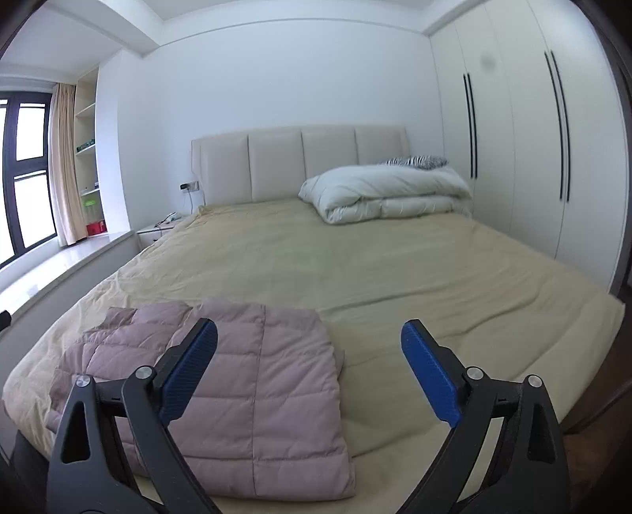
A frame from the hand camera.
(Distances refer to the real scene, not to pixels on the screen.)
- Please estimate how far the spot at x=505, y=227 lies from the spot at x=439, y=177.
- 0.87 m.
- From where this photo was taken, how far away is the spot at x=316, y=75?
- 1.73 m.
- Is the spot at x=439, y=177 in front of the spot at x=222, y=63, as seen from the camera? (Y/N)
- Y.
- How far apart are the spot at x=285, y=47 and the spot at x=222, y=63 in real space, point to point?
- 0.58 m.
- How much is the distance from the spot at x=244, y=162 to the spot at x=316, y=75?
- 1.01 m.
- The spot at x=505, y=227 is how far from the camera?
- 1.45 m.
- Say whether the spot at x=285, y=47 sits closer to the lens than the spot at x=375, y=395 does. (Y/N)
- N.
